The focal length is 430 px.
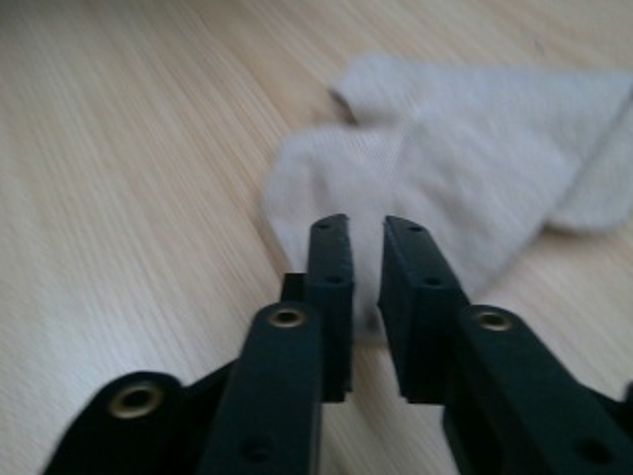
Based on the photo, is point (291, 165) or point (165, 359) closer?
point (165, 359)

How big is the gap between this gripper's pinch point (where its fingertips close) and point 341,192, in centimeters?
2.3

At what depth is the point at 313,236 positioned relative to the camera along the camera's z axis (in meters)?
0.092

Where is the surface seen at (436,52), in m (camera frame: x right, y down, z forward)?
(0.052, -0.081, 0.185)

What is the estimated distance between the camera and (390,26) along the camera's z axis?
0.195 meters

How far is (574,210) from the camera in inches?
4.98

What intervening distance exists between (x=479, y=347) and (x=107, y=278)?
0.357 ft

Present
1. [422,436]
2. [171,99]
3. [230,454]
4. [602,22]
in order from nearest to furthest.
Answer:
1. [230,454]
2. [422,436]
3. [171,99]
4. [602,22]

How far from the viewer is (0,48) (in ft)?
0.610

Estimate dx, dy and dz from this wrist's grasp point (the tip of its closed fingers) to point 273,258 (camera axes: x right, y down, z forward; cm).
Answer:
(-2.5, 0.0, 1.8)

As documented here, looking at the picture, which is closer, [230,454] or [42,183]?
[230,454]

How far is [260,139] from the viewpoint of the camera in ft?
0.517

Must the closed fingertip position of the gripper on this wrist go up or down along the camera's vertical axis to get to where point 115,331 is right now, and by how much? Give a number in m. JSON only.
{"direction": "down", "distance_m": 0.020}

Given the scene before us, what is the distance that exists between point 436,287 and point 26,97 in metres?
0.177

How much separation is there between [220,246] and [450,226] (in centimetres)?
6.9

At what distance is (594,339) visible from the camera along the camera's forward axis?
0.118m

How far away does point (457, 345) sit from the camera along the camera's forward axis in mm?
67

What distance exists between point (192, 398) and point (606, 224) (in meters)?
0.138

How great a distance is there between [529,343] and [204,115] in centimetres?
14.0

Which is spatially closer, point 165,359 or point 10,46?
point 165,359

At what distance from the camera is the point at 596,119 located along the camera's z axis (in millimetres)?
120

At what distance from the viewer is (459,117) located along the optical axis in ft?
0.427

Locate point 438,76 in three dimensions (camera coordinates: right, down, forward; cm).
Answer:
(4.3, -5.7, 15.0)

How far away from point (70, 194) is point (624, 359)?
0.577ft

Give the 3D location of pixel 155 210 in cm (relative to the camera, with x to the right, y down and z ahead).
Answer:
(-5.2, -0.9, 14.1)

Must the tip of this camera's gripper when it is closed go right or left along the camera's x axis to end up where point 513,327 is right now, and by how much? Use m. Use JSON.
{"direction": "right", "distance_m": 0.018}

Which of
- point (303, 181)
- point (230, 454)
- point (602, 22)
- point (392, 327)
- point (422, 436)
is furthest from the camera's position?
point (602, 22)
